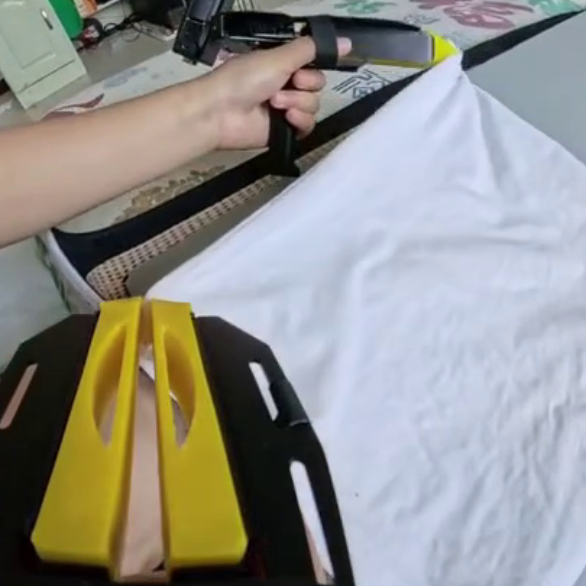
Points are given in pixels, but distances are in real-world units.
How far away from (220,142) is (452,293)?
0.196 meters

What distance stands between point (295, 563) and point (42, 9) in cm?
231.3

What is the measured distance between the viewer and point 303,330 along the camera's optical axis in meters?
0.246

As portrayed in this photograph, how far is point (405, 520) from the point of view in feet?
0.651

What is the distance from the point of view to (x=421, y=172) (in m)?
0.316

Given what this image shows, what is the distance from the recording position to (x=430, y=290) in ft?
0.902

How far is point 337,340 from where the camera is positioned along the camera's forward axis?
0.249 metres

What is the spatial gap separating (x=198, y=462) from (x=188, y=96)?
268mm

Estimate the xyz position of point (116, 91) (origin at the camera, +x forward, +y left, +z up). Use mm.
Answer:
(554, 252, 320)

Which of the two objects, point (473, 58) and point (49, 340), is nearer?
point (49, 340)

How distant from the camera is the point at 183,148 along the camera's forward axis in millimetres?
280

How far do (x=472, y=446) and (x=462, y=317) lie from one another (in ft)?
0.268

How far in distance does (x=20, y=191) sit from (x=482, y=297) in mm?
314

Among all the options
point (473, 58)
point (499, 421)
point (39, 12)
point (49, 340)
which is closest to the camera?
point (49, 340)

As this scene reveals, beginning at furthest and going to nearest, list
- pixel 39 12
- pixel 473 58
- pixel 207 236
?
pixel 39 12, pixel 473 58, pixel 207 236

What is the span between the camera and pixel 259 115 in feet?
1.013

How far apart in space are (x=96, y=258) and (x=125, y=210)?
0.253 ft

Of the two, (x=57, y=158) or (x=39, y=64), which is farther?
(x=39, y=64)

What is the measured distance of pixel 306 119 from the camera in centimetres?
31.4

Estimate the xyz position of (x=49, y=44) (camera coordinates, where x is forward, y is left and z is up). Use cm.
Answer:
(160.0, 110.8, 130.1)

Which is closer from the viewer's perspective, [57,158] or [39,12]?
[57,158]

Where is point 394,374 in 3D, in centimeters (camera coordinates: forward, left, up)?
(24.6, -6.2, -4.6)

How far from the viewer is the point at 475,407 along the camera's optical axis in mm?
232
